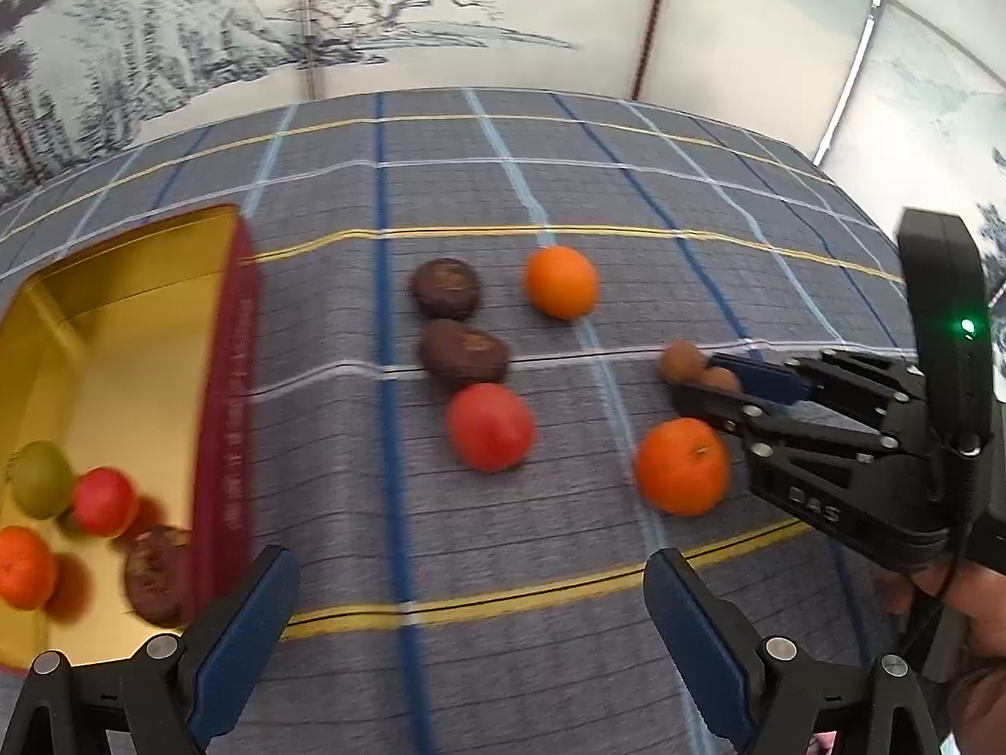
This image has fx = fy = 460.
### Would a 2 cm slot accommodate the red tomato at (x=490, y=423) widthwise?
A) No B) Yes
A

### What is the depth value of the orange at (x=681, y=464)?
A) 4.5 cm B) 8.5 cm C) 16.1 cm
C

